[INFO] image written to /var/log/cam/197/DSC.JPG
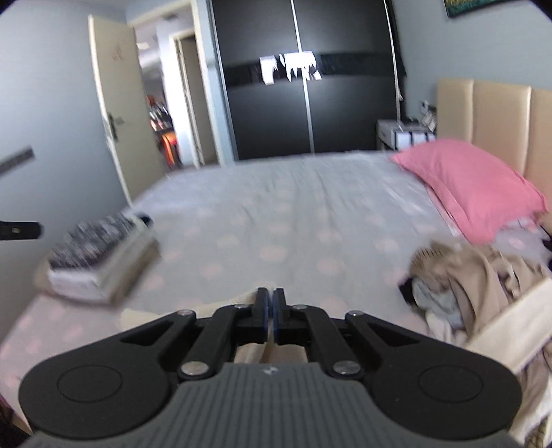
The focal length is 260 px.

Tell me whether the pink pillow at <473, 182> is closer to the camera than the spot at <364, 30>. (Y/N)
Y.
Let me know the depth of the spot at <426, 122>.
I'd estimate 1.66 meters.
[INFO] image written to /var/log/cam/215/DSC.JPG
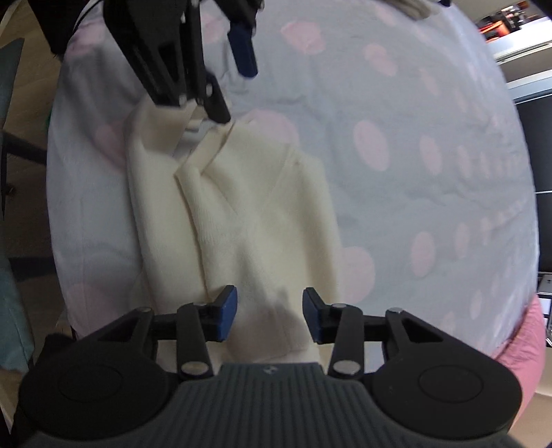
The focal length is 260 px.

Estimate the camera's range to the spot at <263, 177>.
Estimated at 0.20 meters.
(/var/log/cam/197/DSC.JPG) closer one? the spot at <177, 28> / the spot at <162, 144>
That's the spot at <177, 28>.
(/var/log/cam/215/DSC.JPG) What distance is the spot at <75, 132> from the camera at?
Its depth is about 0.19 meters.
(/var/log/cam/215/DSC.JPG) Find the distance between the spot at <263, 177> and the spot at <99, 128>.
Estimated: 0.18 meters.
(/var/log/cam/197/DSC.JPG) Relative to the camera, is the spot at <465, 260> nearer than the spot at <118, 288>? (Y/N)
Y.
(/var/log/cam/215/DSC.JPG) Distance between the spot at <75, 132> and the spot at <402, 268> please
Close to 0.46 meters.
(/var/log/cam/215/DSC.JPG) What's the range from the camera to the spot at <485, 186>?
It's about 0.48 meters away.
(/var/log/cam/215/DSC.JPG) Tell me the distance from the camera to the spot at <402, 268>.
Close to 0.35 meters.
